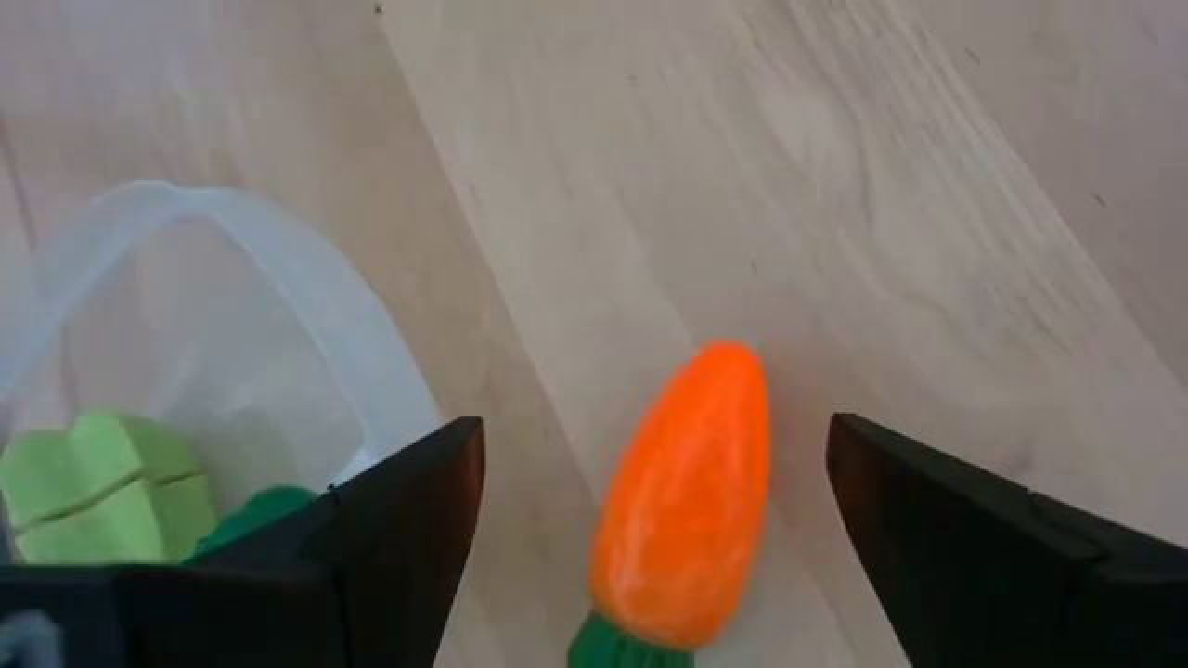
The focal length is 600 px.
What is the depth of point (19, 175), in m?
0.264
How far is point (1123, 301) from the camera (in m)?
0.139
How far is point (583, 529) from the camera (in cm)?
17.3
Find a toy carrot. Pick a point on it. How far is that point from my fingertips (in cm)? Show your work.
Where the fingertips would meet: pixel (654, 438), depth ≈ 10.9 cm
Toy carrot: pixel (682, 513), depth ≈ 13.4 cm
Forward = object depth - fingertip depth = 13.4 - 10.9 = 2.5 cm
Right of the fingertips ≈ 0.9 cm
Down from the fingertips ≈ 2.1 cm
Straight-line distance = √(forward² + right² + down²) = √(2.5² + 0.9² + 2.1²) = 3.4 cm
